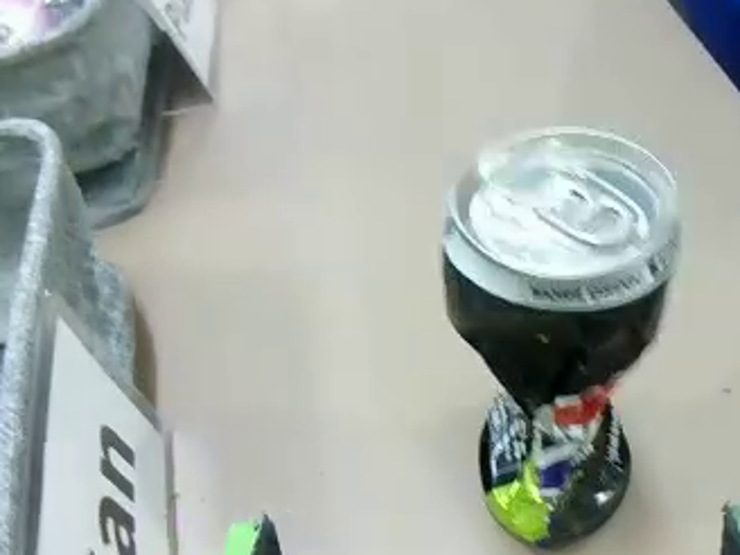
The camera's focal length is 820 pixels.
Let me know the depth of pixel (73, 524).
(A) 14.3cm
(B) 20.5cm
(B)
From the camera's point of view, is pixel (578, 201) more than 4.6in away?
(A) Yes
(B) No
(A)
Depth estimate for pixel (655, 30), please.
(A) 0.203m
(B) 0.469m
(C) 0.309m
(B)
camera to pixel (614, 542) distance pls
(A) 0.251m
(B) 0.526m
(A)
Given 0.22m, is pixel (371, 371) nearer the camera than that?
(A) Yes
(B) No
(B)
